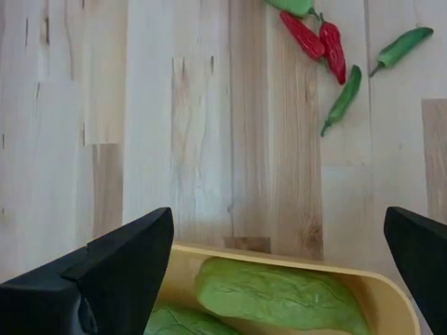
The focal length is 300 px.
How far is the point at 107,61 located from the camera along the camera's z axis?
29.6 centimetres

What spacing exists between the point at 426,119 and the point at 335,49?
9.8cm

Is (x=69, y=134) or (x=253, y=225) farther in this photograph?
(x=69, y=134)

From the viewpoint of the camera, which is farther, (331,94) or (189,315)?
(331,94)

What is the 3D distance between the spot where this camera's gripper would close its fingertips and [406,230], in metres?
0.041

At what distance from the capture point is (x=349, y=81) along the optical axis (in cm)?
25.1

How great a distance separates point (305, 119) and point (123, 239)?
0.211 metres

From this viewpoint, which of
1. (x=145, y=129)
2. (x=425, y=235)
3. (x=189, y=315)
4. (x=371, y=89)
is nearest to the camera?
(x=425, y=235)

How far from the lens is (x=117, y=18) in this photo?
0.299 metres

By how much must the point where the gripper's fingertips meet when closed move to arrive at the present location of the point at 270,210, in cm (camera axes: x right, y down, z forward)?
(2.0, 1.7, 14.9)

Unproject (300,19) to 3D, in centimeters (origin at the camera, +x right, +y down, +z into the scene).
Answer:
(6.9, -13.2, 26.5)

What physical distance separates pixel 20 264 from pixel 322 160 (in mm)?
289

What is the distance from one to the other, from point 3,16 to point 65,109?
0.389ft

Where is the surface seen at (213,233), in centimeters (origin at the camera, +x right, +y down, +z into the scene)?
(-0.9, 5.8, 26.3)

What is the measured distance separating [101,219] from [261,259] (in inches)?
6.60

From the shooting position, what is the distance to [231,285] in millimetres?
215

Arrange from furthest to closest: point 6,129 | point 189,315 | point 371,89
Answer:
point 6,129 > point 371,89 > point 189,315

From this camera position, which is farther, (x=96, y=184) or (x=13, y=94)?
(x=13, y=94)

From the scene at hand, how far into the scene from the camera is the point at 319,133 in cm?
25.6

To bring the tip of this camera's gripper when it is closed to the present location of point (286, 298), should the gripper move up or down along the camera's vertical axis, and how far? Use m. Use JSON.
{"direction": "down", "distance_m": 0.071}

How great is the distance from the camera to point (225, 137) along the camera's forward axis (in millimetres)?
270

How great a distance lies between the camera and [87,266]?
0.222 ft

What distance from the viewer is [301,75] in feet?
0.865

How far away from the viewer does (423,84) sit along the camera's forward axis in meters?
0.245

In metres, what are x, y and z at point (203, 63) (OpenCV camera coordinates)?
(-0.018, -0.096, 0.280)

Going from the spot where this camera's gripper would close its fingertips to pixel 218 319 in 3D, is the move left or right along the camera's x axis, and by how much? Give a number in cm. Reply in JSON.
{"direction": "left", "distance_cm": 2.4}

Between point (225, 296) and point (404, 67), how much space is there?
240 millimetres
